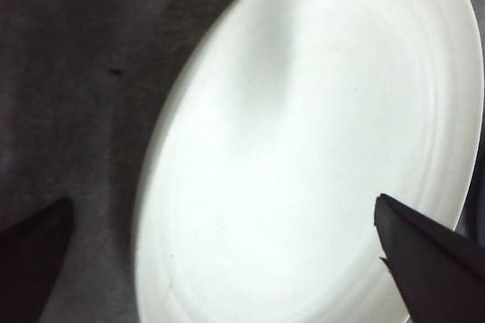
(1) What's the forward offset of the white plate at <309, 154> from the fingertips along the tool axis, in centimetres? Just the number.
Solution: 6.2
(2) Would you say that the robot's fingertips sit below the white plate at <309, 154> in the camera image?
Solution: yes
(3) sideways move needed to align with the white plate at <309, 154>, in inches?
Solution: 1.5 right
